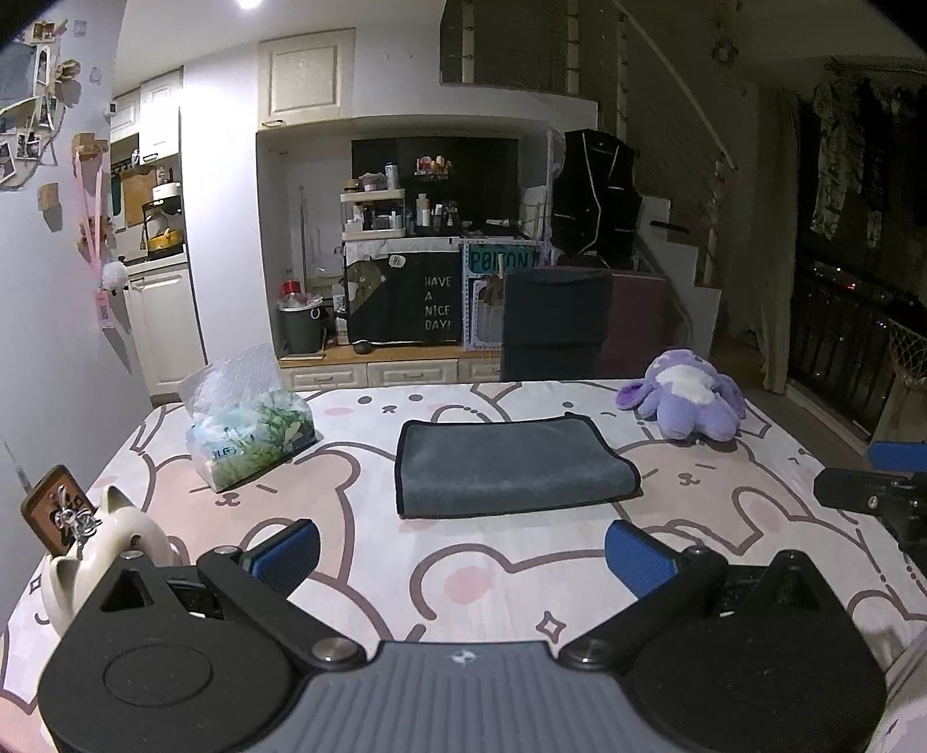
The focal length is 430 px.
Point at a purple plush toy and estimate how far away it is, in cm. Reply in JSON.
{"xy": [681, 388], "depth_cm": 63.9}
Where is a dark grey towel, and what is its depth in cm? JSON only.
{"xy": [548, 464], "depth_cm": 54.7}
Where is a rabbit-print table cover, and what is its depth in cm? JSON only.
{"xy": [532, 576], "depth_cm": 40.7}
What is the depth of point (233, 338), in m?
2.065
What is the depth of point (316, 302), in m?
2.161
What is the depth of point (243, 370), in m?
0.520
